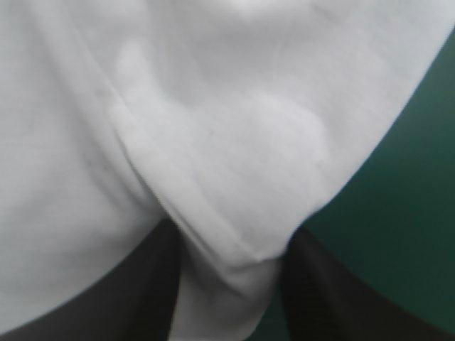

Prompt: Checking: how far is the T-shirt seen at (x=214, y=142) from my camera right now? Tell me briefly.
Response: About 10.4 cm.

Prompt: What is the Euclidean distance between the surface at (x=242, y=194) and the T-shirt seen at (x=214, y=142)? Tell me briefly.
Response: Straight line: 1.8 cm.

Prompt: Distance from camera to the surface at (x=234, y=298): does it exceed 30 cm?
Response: no

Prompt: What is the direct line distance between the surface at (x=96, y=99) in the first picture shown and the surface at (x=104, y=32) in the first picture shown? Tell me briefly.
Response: It comes to 1.9 cm.

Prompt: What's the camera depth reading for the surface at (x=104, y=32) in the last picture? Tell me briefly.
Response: About 9.6 cm.

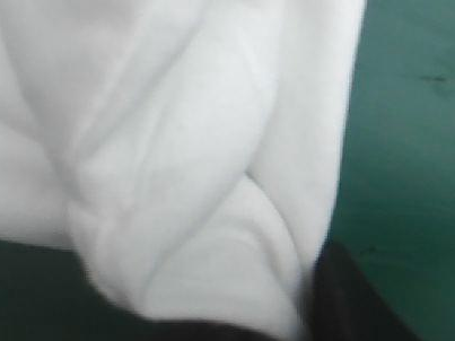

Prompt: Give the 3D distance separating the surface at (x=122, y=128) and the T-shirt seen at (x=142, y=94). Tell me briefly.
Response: Straight line: 0.8 cm.

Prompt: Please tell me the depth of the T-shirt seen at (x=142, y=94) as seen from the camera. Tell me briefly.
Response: Roughly 11.3 cm from the viewpoint.

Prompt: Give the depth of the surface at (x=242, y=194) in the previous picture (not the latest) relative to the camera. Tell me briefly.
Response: The camera is 10.6 cm from the surface at (x=242, y=194) in the previous picture (not the latest).

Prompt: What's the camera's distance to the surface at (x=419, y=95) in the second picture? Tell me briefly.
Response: It's about 11.4 cm away.

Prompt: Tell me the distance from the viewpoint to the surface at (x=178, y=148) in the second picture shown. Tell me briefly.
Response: Around 11.2 cm.

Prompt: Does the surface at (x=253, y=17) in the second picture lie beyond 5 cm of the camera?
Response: yes

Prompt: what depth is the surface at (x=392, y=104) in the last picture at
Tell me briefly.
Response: It's roughly 11.5 cm from the lens.

